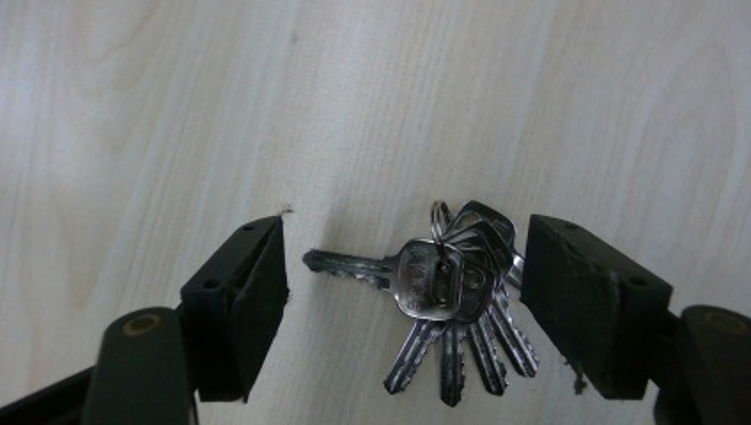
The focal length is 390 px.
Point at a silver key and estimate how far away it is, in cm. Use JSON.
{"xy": [413, 275], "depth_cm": 11.9}
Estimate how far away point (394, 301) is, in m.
0.127
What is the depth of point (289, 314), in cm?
13.0
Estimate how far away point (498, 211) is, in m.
0.123
